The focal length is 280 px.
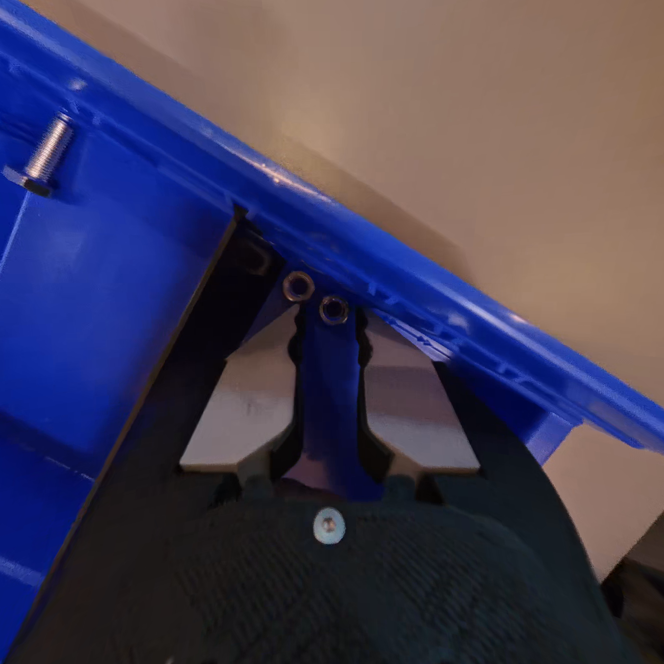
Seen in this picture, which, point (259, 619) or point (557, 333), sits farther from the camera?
point (557, 333)

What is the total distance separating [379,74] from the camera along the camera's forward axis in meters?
0.138

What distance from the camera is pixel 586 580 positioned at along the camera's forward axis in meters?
0.047

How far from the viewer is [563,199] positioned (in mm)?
147

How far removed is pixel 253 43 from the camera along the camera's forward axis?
137mm

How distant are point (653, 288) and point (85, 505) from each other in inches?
11.04

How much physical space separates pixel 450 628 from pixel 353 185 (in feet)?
0.530

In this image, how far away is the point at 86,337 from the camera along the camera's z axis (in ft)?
0.532

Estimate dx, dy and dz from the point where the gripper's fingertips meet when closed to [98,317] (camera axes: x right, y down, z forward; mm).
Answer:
(-134, 6, 8)

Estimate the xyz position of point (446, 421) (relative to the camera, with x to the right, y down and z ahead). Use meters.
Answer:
(0.030, 0.024, 0.074)

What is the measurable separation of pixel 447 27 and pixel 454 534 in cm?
20.3

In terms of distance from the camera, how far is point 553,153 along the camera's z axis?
14.3 cm

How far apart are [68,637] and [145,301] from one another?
0.150m

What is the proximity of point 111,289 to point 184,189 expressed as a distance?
0.230 feet

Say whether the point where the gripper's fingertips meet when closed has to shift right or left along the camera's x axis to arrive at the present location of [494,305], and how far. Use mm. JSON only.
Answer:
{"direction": "right", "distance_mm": 34}

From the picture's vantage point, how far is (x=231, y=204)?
0.084 metres

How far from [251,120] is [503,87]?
4.99 inches

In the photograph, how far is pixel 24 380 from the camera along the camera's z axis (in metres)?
0.167

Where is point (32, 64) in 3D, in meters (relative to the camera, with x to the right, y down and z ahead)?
(-0.070, -0.062, 0.065)

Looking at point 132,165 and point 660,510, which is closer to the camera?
point 132,165

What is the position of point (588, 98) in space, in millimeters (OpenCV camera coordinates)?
(127, -115, 138)

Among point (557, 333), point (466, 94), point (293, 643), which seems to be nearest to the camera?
point (293, 643)

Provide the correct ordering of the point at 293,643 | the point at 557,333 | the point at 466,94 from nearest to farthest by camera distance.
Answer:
the point at 293,643 → the point at 466,94 → the point at 557,333

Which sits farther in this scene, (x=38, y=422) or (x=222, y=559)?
(x=38, y=422)

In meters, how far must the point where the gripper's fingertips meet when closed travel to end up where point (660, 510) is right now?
0.249

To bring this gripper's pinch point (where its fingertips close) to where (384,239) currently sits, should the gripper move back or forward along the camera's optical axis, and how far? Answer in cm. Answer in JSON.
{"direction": "back", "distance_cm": 9.6}

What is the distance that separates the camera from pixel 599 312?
0.157 metres
